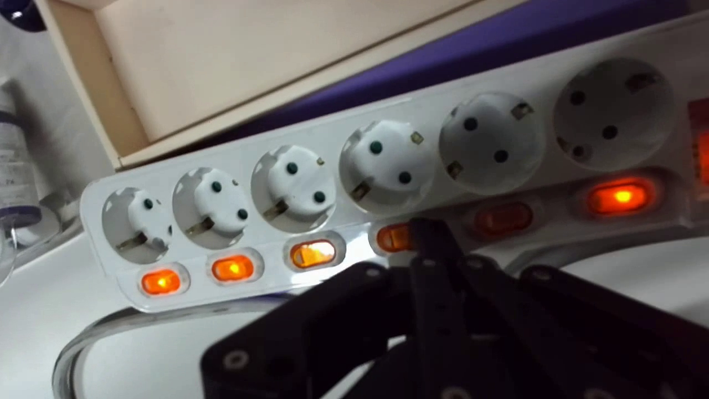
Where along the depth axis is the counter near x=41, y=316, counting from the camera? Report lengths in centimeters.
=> 27.5
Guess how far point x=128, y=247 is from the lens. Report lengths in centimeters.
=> 20.9
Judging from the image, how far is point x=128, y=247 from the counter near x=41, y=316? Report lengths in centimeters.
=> 12.9
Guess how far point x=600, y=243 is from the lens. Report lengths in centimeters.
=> 16.2
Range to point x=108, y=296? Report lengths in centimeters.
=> 26.0
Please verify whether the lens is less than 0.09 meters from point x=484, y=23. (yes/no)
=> no
